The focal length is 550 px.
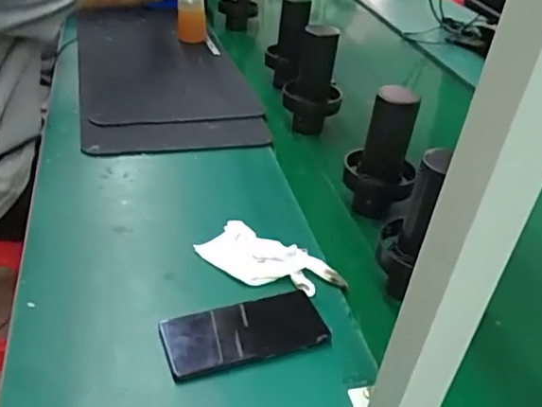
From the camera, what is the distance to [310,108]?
0.873m

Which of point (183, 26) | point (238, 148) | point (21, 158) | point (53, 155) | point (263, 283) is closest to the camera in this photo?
point (263, 283)

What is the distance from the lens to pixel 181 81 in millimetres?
974

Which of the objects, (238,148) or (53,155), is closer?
(53,155)

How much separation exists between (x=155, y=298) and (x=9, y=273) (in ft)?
3.157

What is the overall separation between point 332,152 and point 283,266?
13.78 inches

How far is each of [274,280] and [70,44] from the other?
2.194 ft

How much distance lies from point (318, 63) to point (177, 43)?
1.052ft

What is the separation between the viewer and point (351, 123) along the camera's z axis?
931 mm

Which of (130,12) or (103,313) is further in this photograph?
(130,12)

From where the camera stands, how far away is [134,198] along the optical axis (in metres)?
0.716

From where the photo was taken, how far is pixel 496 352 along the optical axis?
1.982ft

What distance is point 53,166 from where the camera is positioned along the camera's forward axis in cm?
74.4

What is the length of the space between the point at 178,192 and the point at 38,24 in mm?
361

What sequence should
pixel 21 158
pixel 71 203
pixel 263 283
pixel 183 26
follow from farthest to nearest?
pixel 183 26
pixel 21 158
pixel 71 203
pixel 263 283

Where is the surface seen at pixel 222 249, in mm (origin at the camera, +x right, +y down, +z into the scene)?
(-57, 54, 646)

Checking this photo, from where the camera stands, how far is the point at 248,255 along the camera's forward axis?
637 mm

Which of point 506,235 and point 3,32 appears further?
point 3,32

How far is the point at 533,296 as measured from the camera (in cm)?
69.8

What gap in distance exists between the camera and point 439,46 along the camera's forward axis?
4.443 ft

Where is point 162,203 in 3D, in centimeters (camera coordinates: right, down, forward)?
(-14.1, 0.1, 71.2)

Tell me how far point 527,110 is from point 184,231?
453mm

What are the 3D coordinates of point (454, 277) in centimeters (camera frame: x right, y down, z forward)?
(11.9, 4.8, 36.2)
